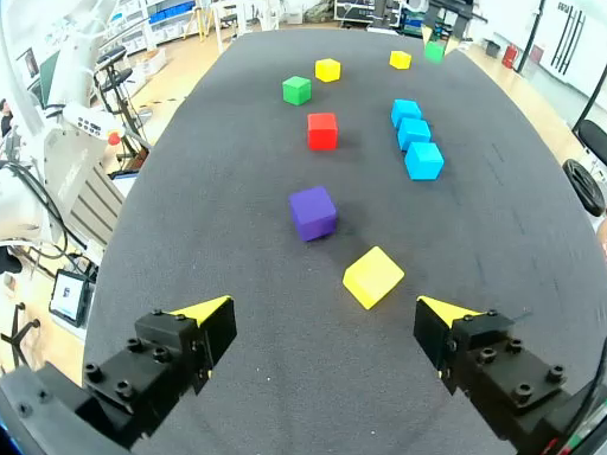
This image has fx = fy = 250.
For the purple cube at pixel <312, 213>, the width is 3 cm.
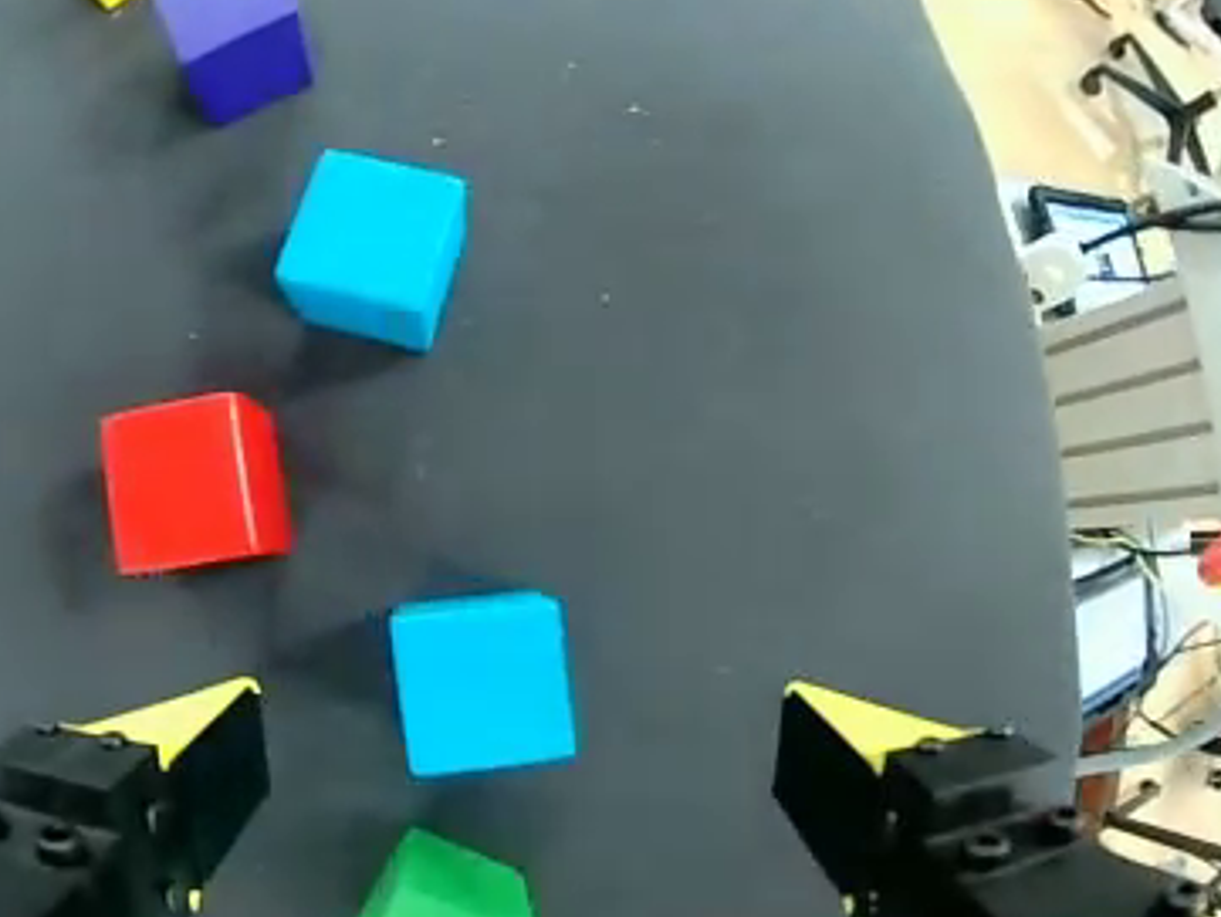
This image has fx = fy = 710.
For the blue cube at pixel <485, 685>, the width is 3 cm.
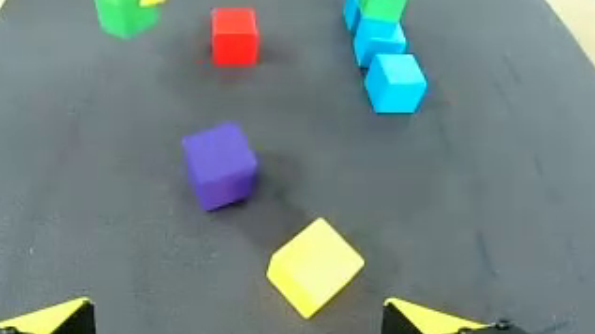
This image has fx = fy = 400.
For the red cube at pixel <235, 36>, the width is 3 cm.
